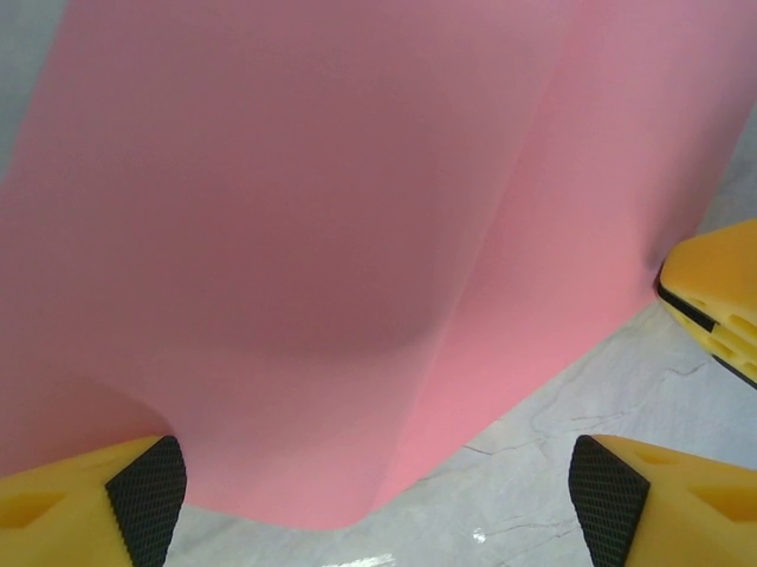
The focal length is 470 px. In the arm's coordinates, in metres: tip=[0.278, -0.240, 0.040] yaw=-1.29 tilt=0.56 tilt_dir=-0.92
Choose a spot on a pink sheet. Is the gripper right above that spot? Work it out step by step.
Pink sheet: pixel (311, 233)
Going straight down, the gripper lands at: (329, 412)
Offset right in the picture ≈ -0.003 m
Offset up in the picture ≈ 0.044 m
Picture right, in the arm's axes = (cos(yaw), sin(yaw)) = (cos(-1.29), sin(-1.29)) = (0.277, -0.961)
Picture up, in the arm's axes = (-sin(yaw), cos(yaw)) = (0.961, 0.277)
Move = offset right · picture right + offset up · picture up = -0.003 · (0.277, -0.961) + 0.044 · (0.961, 0.277) = (0.041, 0.015) m
Target = tip + move = (0.278, -0.240) + (0.041, 0.015) = (0.319, -0.225) m
Distance to move = √(0.041² + 0.015²) = 0.044 m
Lined up (within 0.02 m)? 0.044 ≥ 0.02, so no
